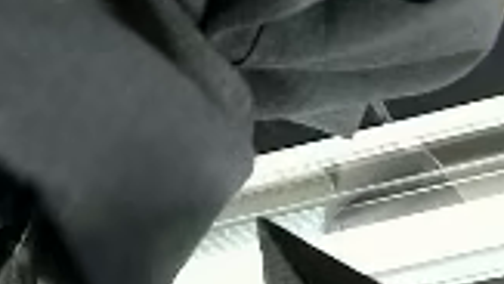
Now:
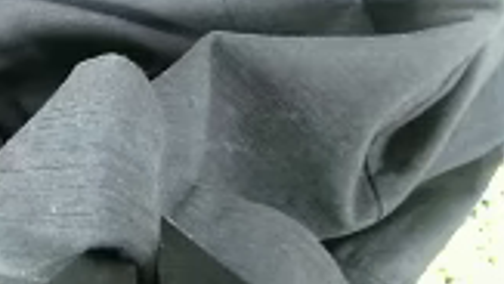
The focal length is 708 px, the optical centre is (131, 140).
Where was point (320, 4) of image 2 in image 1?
out of view
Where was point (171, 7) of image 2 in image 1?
out of view
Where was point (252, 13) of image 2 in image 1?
out of view
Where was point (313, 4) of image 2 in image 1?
out of view
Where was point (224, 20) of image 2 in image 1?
out of view
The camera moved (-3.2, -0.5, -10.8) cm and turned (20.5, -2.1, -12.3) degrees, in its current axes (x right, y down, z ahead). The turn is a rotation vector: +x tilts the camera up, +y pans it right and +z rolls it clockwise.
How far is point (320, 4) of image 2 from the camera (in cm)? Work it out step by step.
Match in image 1: out of view, so can't triangulate
Depth ~ 29.8 cm
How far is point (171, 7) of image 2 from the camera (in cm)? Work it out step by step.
Match in image 1: out of view, so can't triangulate
Depth ~ 29.4 cm
